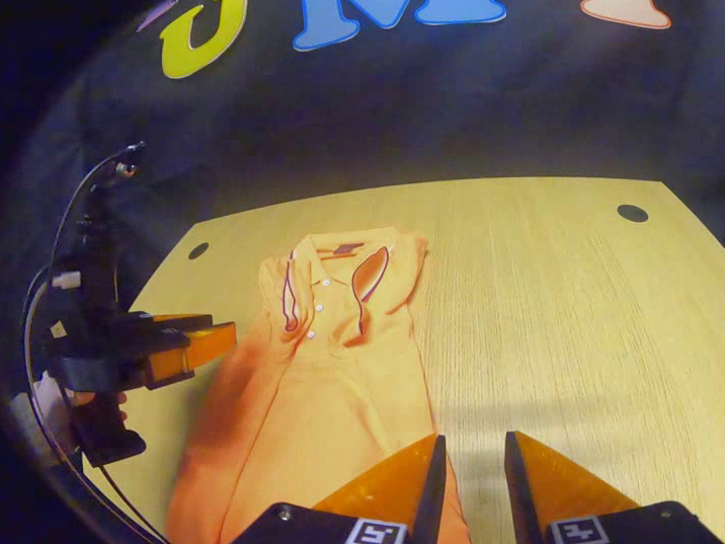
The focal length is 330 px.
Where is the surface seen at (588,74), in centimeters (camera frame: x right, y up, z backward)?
(33.4, 41.1, -36.3)

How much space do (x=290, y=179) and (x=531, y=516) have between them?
725 millimetres

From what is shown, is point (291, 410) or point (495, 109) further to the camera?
point (495, 109)

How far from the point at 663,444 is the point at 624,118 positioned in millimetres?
598

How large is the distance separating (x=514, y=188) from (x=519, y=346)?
1.301 ft

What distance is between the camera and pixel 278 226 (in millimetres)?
644

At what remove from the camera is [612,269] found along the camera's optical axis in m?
0.309

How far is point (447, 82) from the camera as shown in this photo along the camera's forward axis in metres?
0.470

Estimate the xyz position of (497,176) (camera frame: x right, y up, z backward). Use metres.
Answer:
(0.248, 0.217, -0.570)

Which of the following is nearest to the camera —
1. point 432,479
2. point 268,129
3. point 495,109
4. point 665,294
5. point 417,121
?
point 432,479

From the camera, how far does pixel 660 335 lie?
0.701ft

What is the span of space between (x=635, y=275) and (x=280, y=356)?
1.420 feet

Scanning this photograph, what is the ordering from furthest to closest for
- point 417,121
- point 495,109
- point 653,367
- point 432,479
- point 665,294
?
point 417,121 → point 495,109 → point 665,294 → point 653,367 → point 432,479

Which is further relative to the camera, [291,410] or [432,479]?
[291,410]

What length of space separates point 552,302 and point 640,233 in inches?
8.96

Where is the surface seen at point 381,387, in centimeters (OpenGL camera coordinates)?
(1.2, -11.6, -27.6)

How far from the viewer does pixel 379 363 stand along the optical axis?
0.299 meters

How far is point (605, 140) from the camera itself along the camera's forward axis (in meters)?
0.435

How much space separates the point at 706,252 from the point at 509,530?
0.478m

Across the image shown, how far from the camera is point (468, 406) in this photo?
9.39 inches

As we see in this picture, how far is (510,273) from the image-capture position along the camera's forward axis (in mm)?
359

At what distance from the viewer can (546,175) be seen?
535 mm

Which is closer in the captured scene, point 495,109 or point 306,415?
point 306,415
